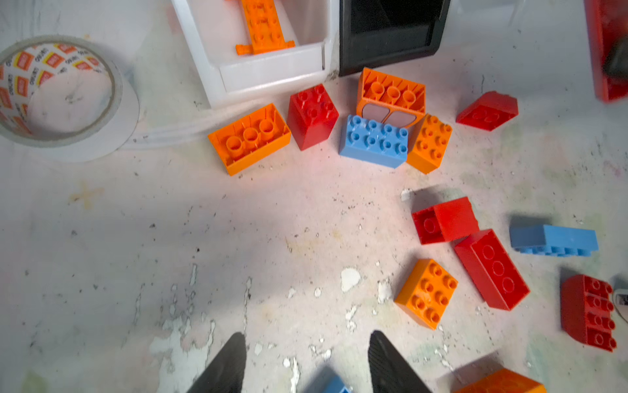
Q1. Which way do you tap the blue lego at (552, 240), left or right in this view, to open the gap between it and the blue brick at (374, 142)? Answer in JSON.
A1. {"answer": "right"}

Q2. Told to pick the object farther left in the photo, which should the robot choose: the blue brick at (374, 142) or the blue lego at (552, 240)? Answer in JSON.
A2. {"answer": "the blue brick"}

